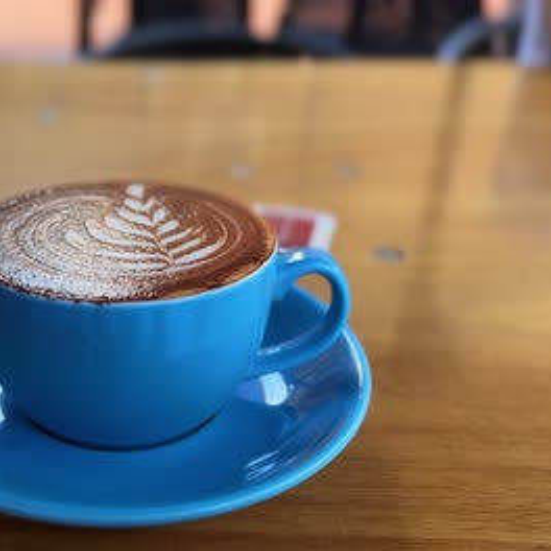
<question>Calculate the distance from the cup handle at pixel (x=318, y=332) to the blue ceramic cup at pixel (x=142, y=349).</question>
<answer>roughly 0.068 m</answer>
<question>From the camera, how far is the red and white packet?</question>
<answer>Maybe 0.581 m.</answer>
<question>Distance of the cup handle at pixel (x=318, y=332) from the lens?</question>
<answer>Looks like 0.427 m.</answer>
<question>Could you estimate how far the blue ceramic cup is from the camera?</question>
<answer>It's 0.386 m away.</answer>
